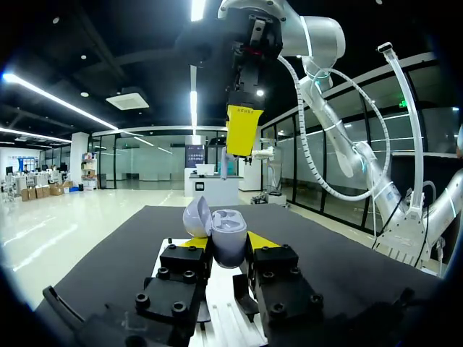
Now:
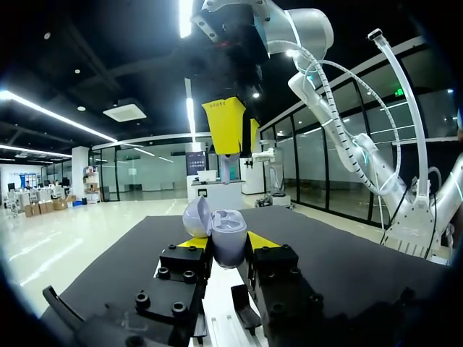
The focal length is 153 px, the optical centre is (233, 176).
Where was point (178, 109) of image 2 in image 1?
[181, 101]
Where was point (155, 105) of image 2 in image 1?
[158, 96]
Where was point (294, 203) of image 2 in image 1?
[290, 203]
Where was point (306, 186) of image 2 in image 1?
[302, 187]
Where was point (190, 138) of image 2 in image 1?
[191, 131]
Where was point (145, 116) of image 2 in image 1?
[147, 105]
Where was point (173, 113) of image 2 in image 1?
[176, 104]
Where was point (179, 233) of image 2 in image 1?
[176, 226]
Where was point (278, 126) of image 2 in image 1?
[280, 125]
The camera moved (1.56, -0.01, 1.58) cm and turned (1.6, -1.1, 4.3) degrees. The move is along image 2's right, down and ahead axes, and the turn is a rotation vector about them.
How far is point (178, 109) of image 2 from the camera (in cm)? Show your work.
Match in image 1: (181, 101)
Lens distortion: too large to triangulate
Depth by eye: about 323.6 cm
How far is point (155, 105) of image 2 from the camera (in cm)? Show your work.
Match in image 1: (158, 96)
Lens distortion: too large to triangulate
Depth by eye: about 285.7 cm
